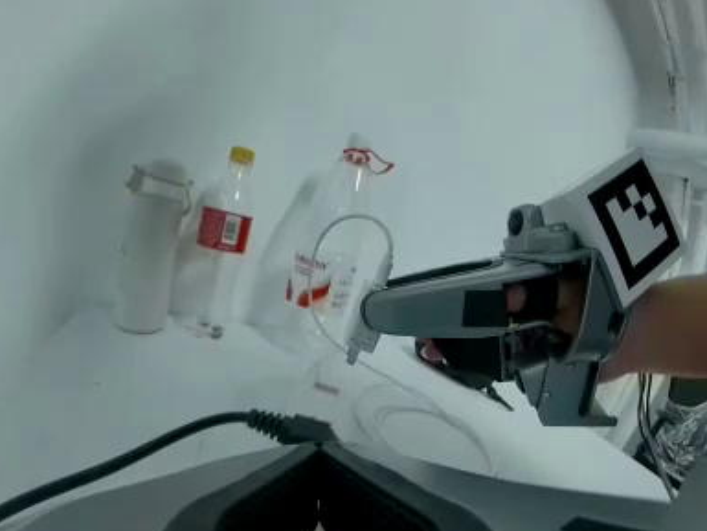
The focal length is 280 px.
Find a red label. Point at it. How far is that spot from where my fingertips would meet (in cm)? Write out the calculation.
Where the fingertips would meet: at (334, 434), depth ≈ 11.0 cm
Red label: at (223, 232), depth ≈ 30.9 cm
Forward = object depth - fingertip depth = 30.9 - 11.0 = 19.9 cm
Right of the fingertips ≈ -11.6 cm
Down from the fingertips ≈ -14.1 cm
Straight-line distance = √(forward² + right² + down²) = √(19.9² + (-11.6)² + (-14.1)²) = 27.0 cm
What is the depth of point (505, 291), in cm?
12.3
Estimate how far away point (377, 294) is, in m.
0.153
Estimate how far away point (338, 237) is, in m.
0.357
